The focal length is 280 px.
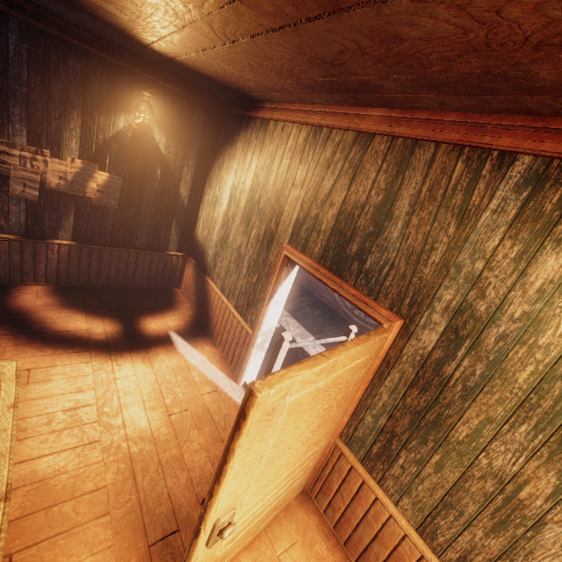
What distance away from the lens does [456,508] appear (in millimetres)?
2096

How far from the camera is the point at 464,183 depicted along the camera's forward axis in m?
2.13

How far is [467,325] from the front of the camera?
2084 mm

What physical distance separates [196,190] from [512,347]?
5521 mm

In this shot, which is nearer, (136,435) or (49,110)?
(136,435)

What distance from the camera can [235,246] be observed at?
15.5 feet

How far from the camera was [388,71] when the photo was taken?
1.88m

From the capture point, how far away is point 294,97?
3.27m

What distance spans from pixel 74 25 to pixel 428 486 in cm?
648

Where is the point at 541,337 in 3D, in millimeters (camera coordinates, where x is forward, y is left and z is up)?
(1772, -1642, -357)

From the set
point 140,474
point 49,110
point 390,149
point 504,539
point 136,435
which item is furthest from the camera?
point 49,110

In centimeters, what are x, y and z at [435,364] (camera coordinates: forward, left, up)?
(224, -124, -67)

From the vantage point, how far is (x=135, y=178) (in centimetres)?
502

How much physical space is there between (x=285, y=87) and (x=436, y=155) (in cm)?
178

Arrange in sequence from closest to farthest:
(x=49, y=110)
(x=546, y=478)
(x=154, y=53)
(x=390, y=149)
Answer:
(x=546, y=478) → (x=390, y=149) → (x=154, y=53) → (x=49, y=110)

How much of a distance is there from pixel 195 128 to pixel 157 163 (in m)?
0.95

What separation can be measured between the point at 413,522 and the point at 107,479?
2.77 metres

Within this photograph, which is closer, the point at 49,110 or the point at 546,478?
the point at 546,478

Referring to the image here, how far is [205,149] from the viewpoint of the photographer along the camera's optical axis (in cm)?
544

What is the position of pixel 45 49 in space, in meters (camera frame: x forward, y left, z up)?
(3.74, 3.14, 3.08)

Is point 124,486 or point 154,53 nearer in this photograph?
point 124,486

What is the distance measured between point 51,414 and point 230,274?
287 cm

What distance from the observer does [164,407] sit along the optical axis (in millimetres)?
3586
